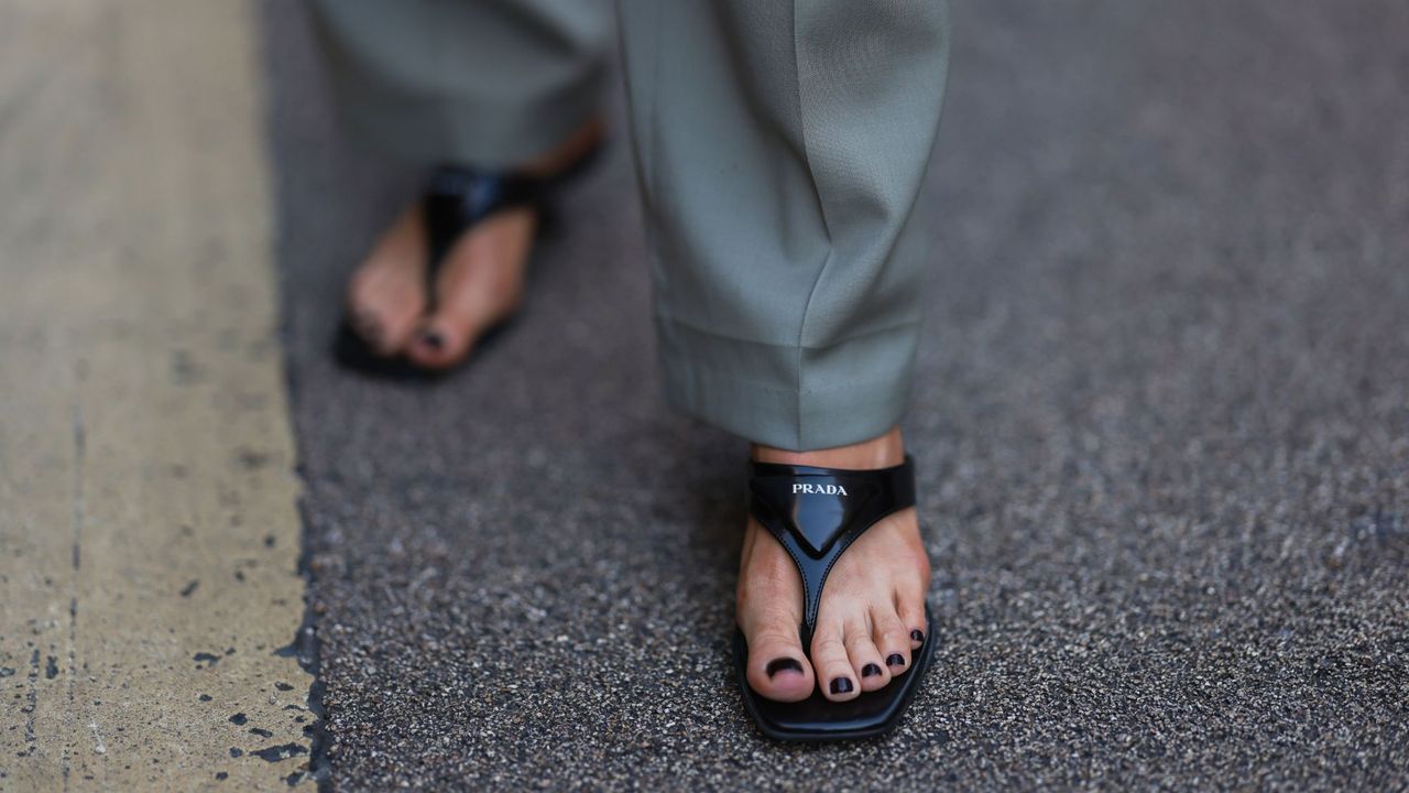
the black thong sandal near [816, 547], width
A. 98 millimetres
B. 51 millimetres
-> A
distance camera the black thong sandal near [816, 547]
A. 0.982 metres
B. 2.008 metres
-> A
